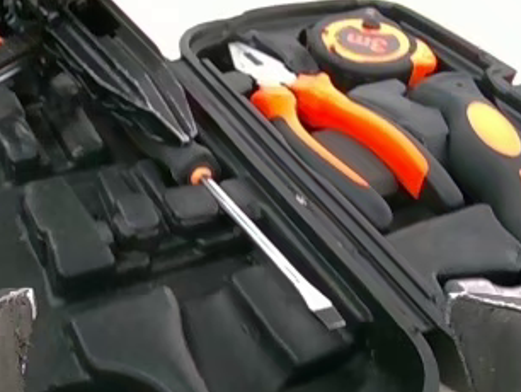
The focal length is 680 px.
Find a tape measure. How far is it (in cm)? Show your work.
Pixel: (360, 48)
Opposite edges: (309, 47), (428, 47)
Size in pixels = 428 - 309 = 119 px
Physical size: about 6.2 cm
Depth = focal length * physical size / size in pixels = 680 * 6.2 / 119 = 35.4 cm
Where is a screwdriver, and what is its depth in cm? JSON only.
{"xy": [189, 162], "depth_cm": 27.1}
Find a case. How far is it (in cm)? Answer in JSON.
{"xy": [181, 363], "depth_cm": 20.0}
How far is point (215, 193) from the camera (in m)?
0.258
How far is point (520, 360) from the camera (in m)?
0.083
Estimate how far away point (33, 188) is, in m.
0.257
